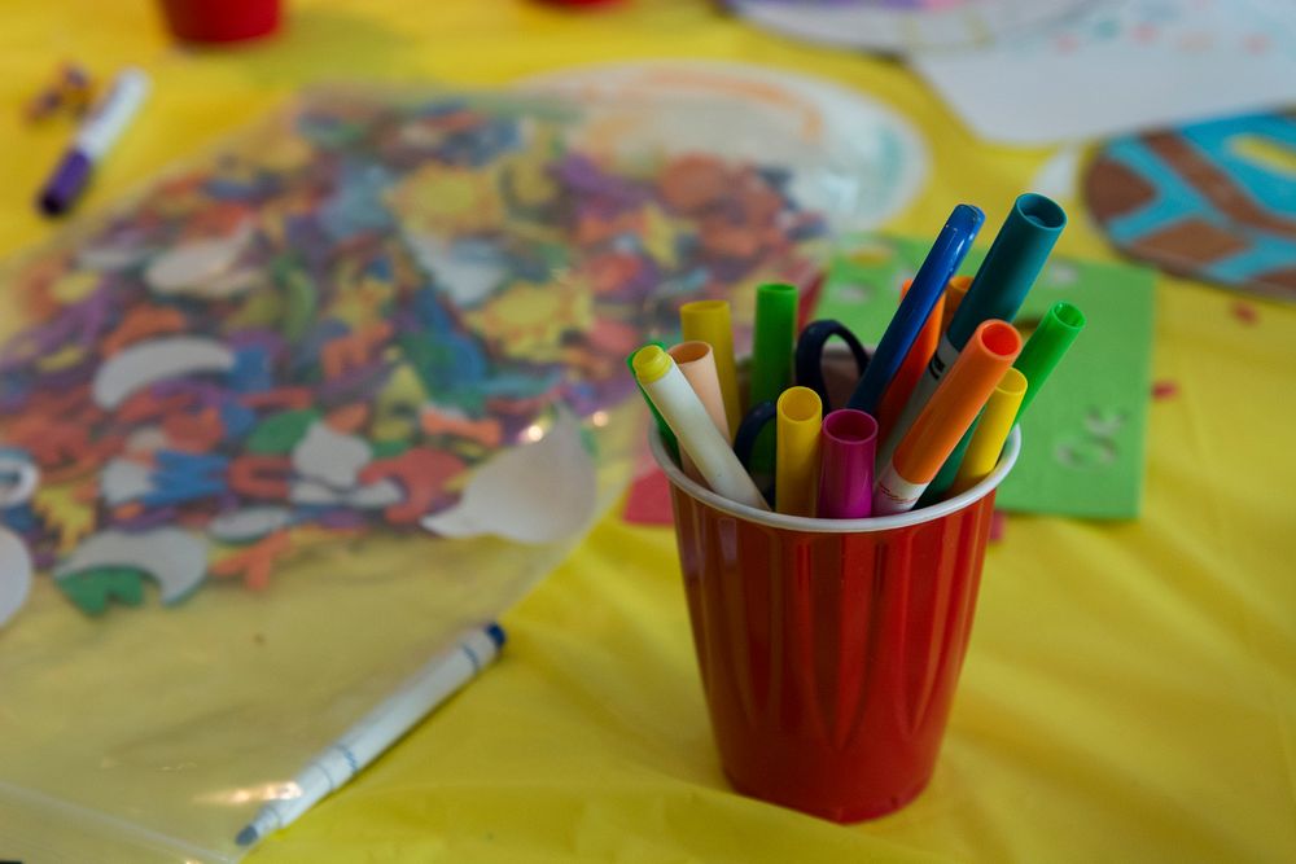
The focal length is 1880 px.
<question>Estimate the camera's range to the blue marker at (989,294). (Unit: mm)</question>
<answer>About 551 mm from the camera.</answer>
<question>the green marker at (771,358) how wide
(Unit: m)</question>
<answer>Close to 0.012 m.</answer>
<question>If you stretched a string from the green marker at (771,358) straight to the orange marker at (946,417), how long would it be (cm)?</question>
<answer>Around 7.7 cm.</answer>
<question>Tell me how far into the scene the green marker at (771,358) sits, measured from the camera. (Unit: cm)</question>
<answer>I'd say 59.5 cm.</answer>
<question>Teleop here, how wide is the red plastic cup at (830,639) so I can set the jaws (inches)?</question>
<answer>Around 3.7 in, I'd say.</answer>
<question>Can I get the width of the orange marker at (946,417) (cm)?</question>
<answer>It's about 1.3 cm across.</answer>
